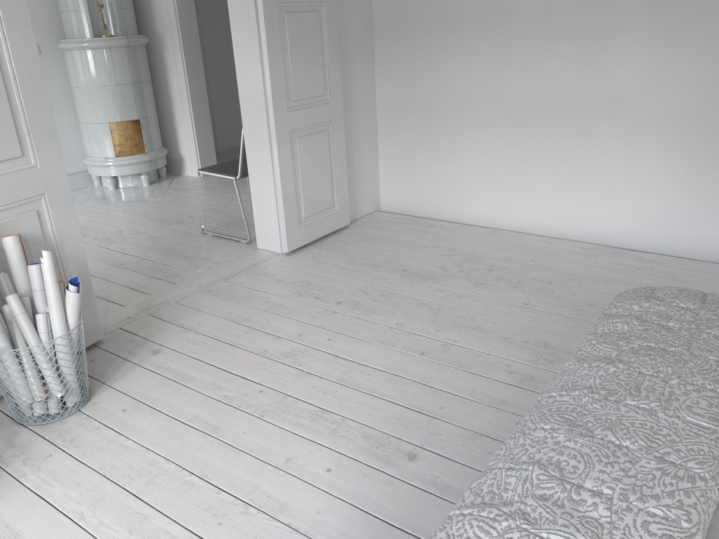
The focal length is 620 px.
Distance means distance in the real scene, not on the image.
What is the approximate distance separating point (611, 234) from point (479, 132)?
1068mm

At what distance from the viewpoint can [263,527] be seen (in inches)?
72.8

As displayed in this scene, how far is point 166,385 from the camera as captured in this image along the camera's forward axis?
2.61m

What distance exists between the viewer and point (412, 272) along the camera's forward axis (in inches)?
142

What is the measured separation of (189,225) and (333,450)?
9.67ft

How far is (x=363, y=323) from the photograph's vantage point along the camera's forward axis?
120 inches

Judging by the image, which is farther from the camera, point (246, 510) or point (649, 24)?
point (649, 24)

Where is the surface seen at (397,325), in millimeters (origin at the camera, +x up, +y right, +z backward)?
(-283, 181, -2999)

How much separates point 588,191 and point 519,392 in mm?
1894

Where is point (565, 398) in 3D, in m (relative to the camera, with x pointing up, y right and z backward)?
(-0.29, 0.45, -1.37)

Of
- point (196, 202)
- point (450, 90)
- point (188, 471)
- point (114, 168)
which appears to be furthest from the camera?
point (114, 168)

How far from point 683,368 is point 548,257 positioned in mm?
2349

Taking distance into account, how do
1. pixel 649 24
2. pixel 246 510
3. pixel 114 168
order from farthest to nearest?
pixel 114 168 → pixel 649 24 → pixel 246 510

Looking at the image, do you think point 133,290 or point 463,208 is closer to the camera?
point 133,290

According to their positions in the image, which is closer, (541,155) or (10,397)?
(10,397)

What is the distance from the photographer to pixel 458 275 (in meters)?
3.53

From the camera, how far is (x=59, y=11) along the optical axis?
18.3 feet

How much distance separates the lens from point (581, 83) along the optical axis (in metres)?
3.67

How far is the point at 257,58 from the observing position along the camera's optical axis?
11.8 feet

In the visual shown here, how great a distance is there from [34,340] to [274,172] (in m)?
1.83

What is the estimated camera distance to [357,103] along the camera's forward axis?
4378mm

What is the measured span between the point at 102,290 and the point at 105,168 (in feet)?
8.29

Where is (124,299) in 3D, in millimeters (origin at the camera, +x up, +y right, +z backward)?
(-179, -1311, -3476)
